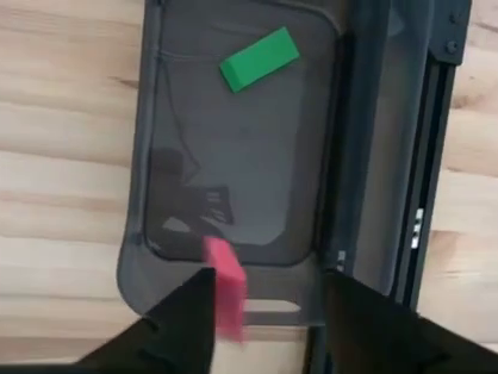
For the TCP to aim directly at the translucent grey bin near x=215, y=155, the required in-plane correction is 25 millimetres to the left and 6 millimetres up.
To aim directly at the green eraser near x=259, y=58, the end effector must shift, in its own camera frame, up.
The remaining forward travel before the fingers are even with the green eraser near x=259, y=58 is 169 millimetres.
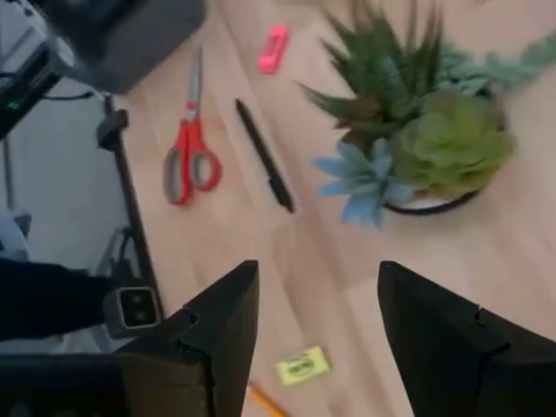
To aim directly at the yellow eraser near x=301, y=366, the end effector must shift, in its own camera frame, down.
The remaining forward travel before the fingers are even with the red-handled scissors near x=192, y=162 is 315 millimetres.
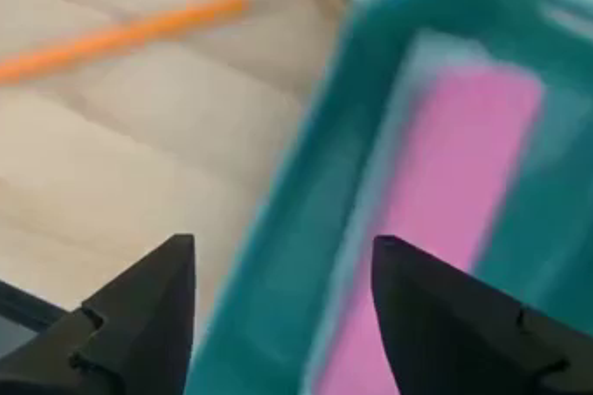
To aim directly at the orange pencil near x=59, y=58, the end effector must shift, in its own camera frame, up.
The remaining forward travel before the fingers are even with the orange pencil near x=59, y=58 is 149 millimetres.
